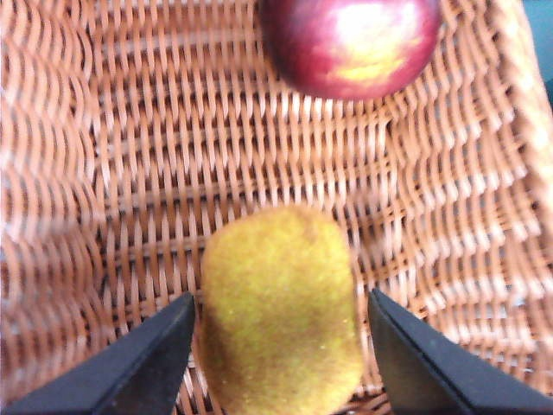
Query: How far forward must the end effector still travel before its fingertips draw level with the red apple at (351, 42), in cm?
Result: 3.8 centimeters
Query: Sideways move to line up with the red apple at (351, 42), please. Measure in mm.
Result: Right: 22 millimeters
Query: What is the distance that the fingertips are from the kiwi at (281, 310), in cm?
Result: 0.9 centimeters
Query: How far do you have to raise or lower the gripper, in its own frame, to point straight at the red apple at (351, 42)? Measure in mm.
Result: Up: 77 millimeters
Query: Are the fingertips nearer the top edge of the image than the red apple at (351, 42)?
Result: No
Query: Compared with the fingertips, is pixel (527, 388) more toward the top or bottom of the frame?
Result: Bottom
